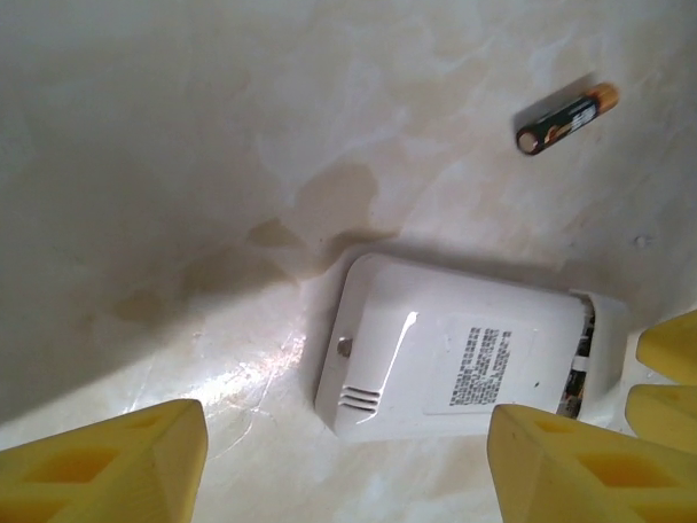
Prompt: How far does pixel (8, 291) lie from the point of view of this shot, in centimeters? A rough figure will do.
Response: Roughly 9 centimeters

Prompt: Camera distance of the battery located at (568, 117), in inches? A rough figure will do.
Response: Roughly 6 inches

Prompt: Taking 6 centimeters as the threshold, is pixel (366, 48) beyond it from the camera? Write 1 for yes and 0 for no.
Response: 1

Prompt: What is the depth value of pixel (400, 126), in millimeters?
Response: Roughly 131 millimeters

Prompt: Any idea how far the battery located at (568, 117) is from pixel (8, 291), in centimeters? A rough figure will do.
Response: Roughly 16 centimeters

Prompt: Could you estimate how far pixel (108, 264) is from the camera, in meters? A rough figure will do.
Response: Roughly 0.10 meters

